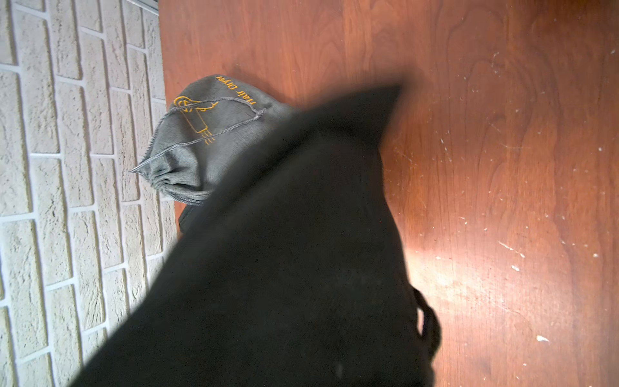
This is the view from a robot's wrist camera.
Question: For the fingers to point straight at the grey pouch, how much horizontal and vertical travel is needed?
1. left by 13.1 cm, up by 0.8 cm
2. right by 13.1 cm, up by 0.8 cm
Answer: 1

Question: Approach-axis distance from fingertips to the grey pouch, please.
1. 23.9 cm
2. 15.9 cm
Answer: 1

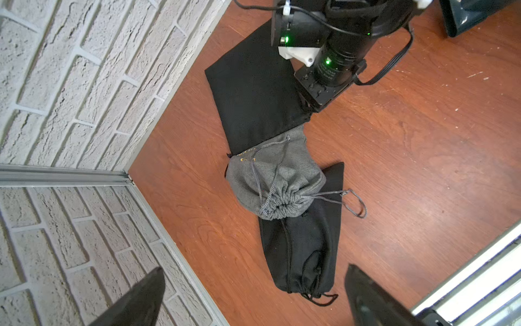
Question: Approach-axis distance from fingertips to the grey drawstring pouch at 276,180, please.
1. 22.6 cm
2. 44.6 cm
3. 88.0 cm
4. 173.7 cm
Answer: 1

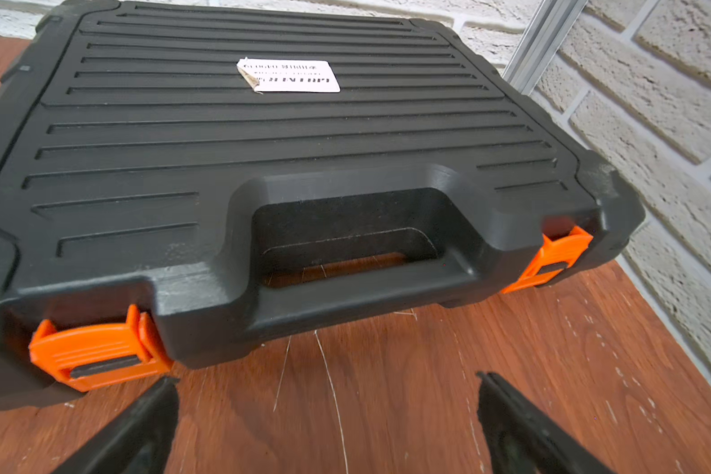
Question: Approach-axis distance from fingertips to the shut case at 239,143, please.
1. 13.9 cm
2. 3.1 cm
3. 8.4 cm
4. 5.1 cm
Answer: 3

